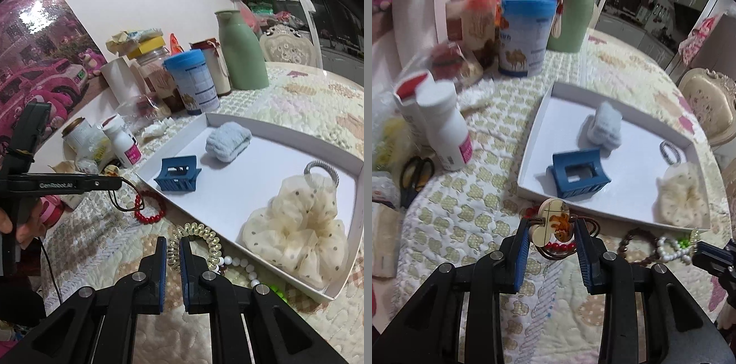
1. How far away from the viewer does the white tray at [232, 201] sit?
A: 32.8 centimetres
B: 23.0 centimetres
B
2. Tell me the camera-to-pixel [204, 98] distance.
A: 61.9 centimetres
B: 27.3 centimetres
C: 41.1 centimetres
C
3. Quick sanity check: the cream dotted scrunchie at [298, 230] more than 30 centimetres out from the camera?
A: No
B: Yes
A
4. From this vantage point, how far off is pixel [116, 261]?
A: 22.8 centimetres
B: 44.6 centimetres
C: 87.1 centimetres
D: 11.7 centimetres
A
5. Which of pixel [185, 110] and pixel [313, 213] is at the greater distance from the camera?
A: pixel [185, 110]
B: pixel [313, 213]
A
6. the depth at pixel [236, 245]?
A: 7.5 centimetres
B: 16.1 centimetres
B
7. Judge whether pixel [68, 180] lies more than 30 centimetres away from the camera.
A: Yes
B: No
B
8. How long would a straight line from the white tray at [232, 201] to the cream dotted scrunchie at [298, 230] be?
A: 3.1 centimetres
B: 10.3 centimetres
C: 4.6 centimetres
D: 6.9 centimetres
B
